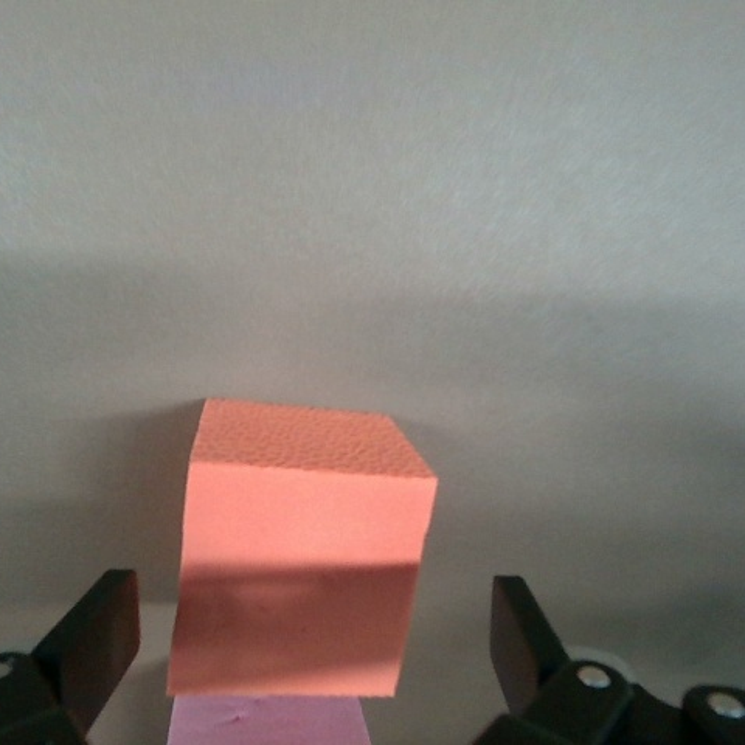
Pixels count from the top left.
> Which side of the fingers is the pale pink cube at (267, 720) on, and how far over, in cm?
My estimate is 1.6cm to the left.
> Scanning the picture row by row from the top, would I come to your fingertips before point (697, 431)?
No.
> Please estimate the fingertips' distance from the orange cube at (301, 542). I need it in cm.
I'd put it at 3.6cm.
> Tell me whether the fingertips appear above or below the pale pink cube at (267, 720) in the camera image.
The fingertips appear above the pale pink cube at (267, 720) in the camera image.
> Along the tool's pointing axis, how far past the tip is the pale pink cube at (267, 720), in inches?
0.6in.
